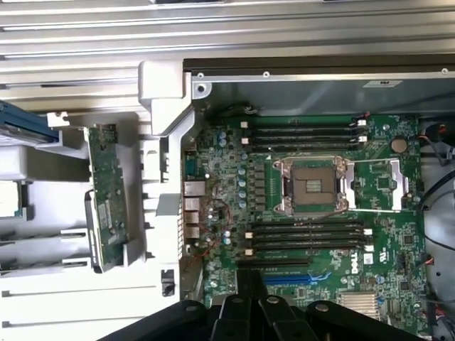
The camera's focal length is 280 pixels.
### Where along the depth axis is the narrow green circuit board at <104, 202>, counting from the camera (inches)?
12.1 inches

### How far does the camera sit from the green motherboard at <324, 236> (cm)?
35.5 centimetres

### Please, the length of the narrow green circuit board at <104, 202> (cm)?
15.7 centimetres

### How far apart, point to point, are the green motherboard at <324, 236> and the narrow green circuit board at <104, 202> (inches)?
10.5 inches

